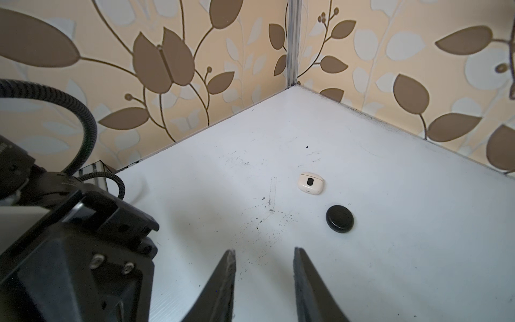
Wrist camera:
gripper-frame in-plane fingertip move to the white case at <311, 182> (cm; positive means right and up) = (11, -13)
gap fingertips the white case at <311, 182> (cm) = 31
